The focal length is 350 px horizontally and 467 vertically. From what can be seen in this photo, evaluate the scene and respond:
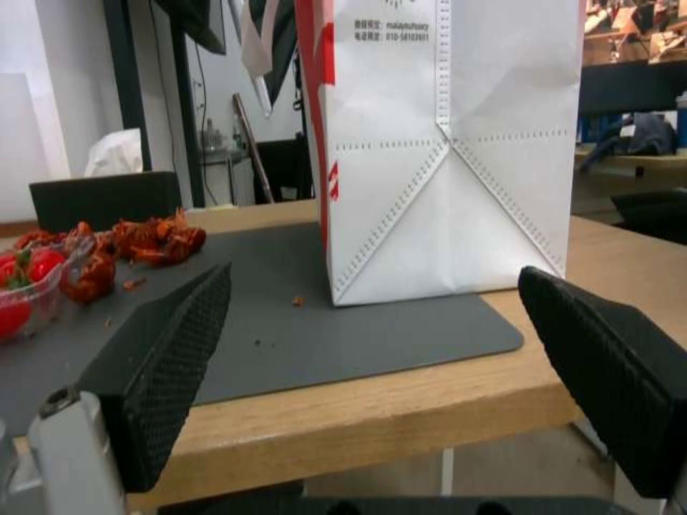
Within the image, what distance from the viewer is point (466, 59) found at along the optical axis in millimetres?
257

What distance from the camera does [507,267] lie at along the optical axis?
0.288 metres

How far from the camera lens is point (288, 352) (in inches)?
9.33

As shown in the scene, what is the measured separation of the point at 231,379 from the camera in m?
0.217

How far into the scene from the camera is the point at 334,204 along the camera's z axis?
10.58 inches

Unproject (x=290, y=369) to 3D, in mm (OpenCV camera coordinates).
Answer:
(-33, 53, 220)

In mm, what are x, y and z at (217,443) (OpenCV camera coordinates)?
(-63, 70, 173)

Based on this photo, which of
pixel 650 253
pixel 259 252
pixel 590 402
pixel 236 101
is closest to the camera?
pixel 590 402

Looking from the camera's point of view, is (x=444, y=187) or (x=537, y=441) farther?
(x=537, y=441)

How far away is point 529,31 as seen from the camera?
25.3 cm

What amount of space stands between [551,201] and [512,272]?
0.171ft

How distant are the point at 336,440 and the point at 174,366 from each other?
11.3cm

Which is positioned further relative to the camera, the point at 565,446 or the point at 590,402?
the point at 565,446

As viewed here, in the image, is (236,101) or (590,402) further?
(236,101)

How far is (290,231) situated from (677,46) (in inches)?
51.41

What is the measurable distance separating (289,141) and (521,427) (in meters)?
2.714

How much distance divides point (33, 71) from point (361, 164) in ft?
2.641

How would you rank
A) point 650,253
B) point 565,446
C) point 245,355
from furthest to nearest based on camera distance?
point 565,446 > point 650,253 > point 245,355

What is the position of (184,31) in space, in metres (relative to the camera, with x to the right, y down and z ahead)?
(-0.583, -0.630, 1.273)

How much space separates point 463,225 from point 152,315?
243mm

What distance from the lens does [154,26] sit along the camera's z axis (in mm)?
1058

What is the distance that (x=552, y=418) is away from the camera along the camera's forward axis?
0.190 metres

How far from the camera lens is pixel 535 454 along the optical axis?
3.931ft
